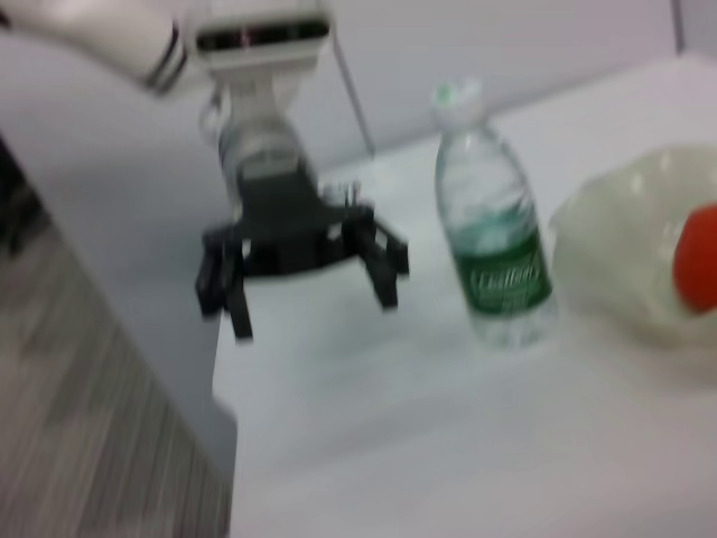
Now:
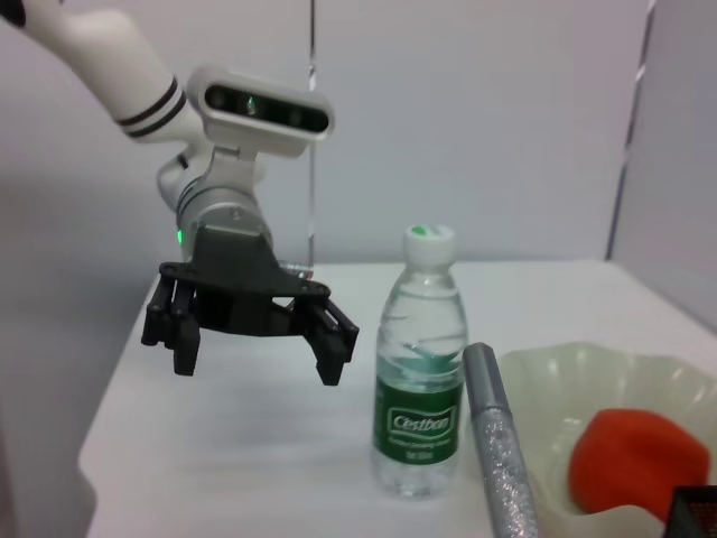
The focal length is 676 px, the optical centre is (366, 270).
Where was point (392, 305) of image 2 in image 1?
[441, 178]
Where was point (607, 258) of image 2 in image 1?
[679, 50]
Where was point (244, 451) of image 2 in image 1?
[356, 354]
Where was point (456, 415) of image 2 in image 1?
[540, 259]
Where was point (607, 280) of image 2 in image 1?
[685, 70]
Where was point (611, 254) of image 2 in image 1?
[682, 45]
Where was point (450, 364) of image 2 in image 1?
[519, 215]
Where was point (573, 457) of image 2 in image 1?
[674, 266]
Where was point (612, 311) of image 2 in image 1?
[696, 101]
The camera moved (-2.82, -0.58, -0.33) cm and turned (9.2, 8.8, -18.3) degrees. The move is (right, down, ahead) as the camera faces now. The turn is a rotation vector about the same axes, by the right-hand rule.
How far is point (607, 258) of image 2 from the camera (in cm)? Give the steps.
In image 1: (679, 50)
Lens distortion: small
Without the rotation = (679, 50) rotated by (-9.2, -8.8, 18.3) degrees = (587, 256)
Shift in x = 587 - 607 = -20 px
Pixels from centre = 587 - 366 = 221 px
Depth = (focal length * move right - pixels from centre * move ahead) / shift = (676 * (-2.82) - 221 * (-0.33)) / (-20) = (-1906.32 - (-72.93)) / (-20) = -1833.39 / (-20) = 91.7 cm
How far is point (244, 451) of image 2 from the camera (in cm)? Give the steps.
In image 1: (356, 354)
Lens distortion: small
Without the rotation = (356, 354) rotated by (-9.2, -8.8, 18.3) degrees = (205, 443)
Shift in x = 205 - 244 = -39 px
Pixels from centre = 205 - 366 = -161 px
Depth = (focal length * move right - pixels from centre * move ahead) / shift = (676 * (-2.82) - (-161) * (-0.33)) / (-39) = (-1906.32 - 53.13) / (-39) = -1959.45 / (-39) = 50.2 cm
